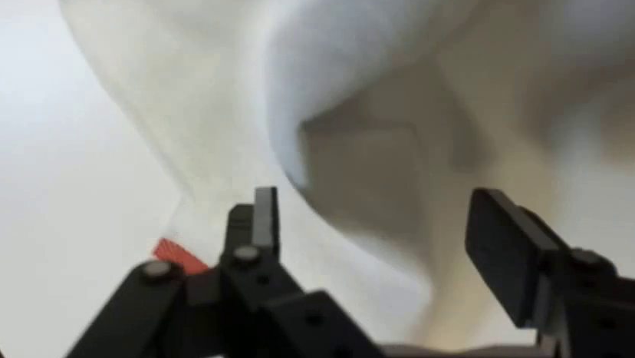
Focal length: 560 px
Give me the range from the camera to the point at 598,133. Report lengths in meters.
about 0.195 meters
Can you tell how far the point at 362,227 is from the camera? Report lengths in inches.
about 7.9 inches
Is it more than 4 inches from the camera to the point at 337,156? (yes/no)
yes
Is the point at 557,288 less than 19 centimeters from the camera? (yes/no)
yes
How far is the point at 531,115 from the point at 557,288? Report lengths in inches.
about 3.7 inches
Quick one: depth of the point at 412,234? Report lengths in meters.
about 0.207 meters
